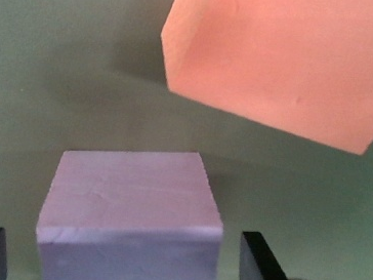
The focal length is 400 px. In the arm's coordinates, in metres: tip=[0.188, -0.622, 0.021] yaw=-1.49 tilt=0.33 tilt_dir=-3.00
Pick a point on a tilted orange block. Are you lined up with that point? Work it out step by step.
Tilted orange block: pixel (309, 3)
Going straight down, the gripper lands at: (123, 251)
Gap right in the image ≈ 0.051 m
Gap up in the image ≈ 0.105 m
Image right, in the arm's axes = (cos(yaw), sin(yaw)) = (cos(-1.49), sin(-1.49)) = (0.081, -0.997)
Image up, in the arm's axes = (-sin(yaw), cos(yaw)) = (0.997, 0.081)
Move = gap right · image right + gap up · image up = 0.051 · (0.081, -0.997) + 0.105 · (0.997, 0.081) = (0.109, -0.042) m
Goal = tip + move = (0.188, -0.622) + (0.109, -0.042) = (0.297, -0.664) m
Length of the move = √(0.109² + (-0.042)²) = 0.117 m
Lined up (within 0.02 m)? 0.117 ≥ 0.02, so no
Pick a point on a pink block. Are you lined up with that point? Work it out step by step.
Pink block: pixel (126, 236)
Going straight down, the gripper lands at: (123, 251)
Gap right in the image ≈ 0.003 m
Gap up in the image ≈ 0.034 m
Image right, in the arm's axes = (cos(yaw), sin(yaw)) = (cos(-1.49), sin(-1.49)) = (0.081, -0.997)
Image up, in the arm's axes = (-sin(yaw), cos(yaw)) = (0.997, 0.081)
Move = gap right · image right + gap up · image up = 0.003 · (0.081, -0.997) + 0.034 · (0.997, 0.081) = (0.034, 0.000) m
Goal = tip + move = (0.188, -0.622) + (0.034, 0.000) = (0.222, -0.622) m
Length of the move = √(0.034² + 0.000²) = 0.034 m
Lined up (within 0.02 m)? 0.034 ≥ 0.02, so no
